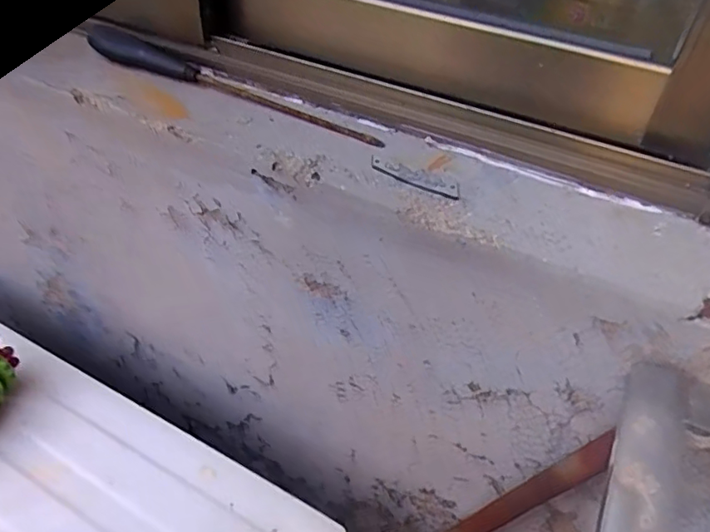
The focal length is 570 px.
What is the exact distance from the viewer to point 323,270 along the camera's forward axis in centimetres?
52.7

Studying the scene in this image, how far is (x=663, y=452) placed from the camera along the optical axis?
0.369 meters

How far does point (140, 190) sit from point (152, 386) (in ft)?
1.437

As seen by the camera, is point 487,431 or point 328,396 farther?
point 328,396

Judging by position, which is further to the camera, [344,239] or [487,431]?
[487,431]

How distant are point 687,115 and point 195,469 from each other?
0.596 meters

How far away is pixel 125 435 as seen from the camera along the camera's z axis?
68.6cm

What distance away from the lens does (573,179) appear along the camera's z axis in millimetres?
470

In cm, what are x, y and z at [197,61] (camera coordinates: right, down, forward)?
(-16.8, -21.8, 60.6)

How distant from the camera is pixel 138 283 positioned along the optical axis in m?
0.738

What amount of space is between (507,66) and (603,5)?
3.49 inches

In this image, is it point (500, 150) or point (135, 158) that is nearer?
point (500, 150)

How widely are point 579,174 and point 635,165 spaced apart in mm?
44

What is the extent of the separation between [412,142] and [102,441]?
1.668ft

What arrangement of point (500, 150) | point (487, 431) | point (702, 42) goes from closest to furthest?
point (702, 42), point (500, 150), point (487, 431)

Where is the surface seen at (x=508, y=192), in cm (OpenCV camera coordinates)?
(12.5, -6.0, 46.3)

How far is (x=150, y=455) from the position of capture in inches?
26.12

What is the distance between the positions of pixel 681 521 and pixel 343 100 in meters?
0.493

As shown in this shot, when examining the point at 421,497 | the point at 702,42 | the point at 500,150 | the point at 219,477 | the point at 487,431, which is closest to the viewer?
the point at 702,42

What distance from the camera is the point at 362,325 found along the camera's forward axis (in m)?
0.555

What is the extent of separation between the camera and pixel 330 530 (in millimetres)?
600

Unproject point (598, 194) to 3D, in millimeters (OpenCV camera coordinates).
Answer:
(198, -58, 463)

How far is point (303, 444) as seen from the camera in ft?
2.597
